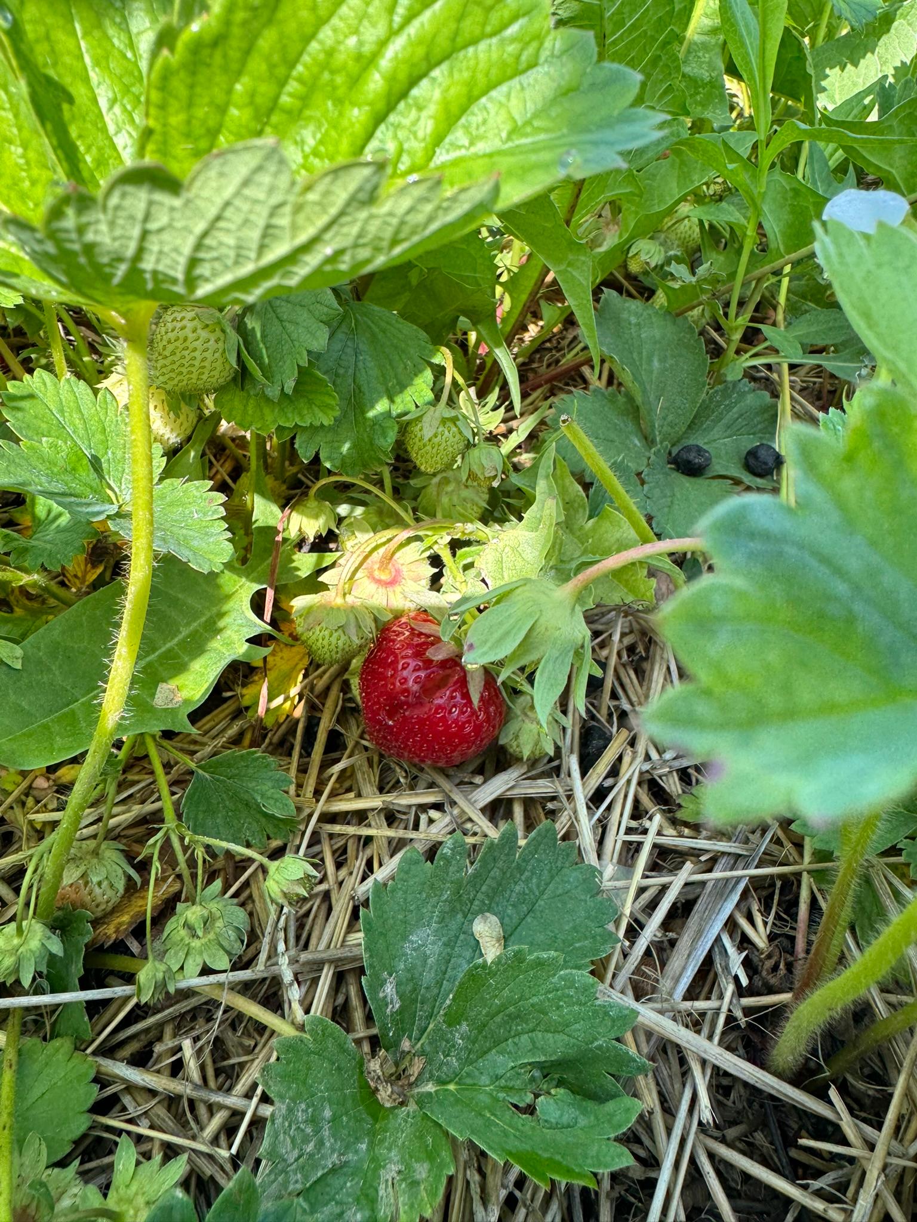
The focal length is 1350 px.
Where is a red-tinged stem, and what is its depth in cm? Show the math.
Pixel: (631, 560)
Edge pixels: (563, 587), (702, 539)
Span in pixels = √((702 - 563)² + (587 - 539)²) = 147 px
Real span ≈ 2.7 cm
Distance = focal length × real span / span in pixels = 1350 × 2.7 / 147 = 24.8 cm
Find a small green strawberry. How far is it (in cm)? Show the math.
Pixel: (205, 934)
Edge pixels: (170, 966), (236, 903)
Span in pixels = √((236 - 170)² + (966 - 903)²) = 91 px
Real span ≈ 1.7 cm
Distance = focal length × real span / span in pixels = 1350 × 1.7 / 91 = 25.2 cm
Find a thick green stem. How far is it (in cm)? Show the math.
Pixel: (131, 604)
Edge pixels: (48, 917), (150, 306)
Span in pixels = √((150 - 48)² + (917 - 306)²) = 619 px
Real span ≈ 10.9 cm
Distance = focal length × real span / span in pixels = 1350 × 10.9 / 619 = 23.8 cm
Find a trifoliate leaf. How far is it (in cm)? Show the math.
Pixel: (450, 908)
Edge pixels: (367, 972), (590, 867)
Span in pixels = √((590 - 367)² + (972 - 867)²) = 246 px
Real span ≈ 4.7 cm
Distance = focal length × real span / span in pixels = 1350 × 4.7 / 246 = 25.8 cm
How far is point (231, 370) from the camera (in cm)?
28.0
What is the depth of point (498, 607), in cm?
24.8
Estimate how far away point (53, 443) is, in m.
0.267
